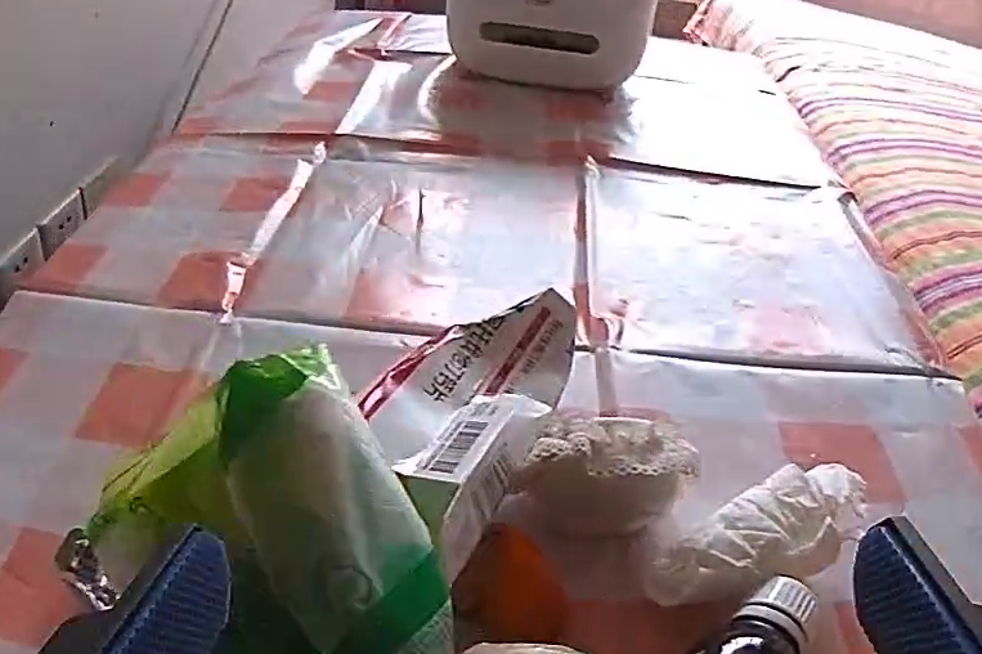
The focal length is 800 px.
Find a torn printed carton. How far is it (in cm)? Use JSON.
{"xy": [471, 413], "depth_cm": 28.4}
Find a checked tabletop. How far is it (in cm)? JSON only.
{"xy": [664, 246], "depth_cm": 52.2}
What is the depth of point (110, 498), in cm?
23.5
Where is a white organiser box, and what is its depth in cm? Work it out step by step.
Pixel: (555, 8)
Edges: (444, 5), (651, 32)
Size in the image = √((651 − 444)² + (32 − 5)²) = 209 px
True size ≈ 20.0 cm
Distance from the camera = focal length × true size ÷ size in the image = 800 × 20.0 ÷ 209 = 76.6 cm
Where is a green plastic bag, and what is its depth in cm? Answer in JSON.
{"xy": [330, 542], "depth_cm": 18.4}
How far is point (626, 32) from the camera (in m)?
0.716
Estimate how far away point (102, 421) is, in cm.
33.3
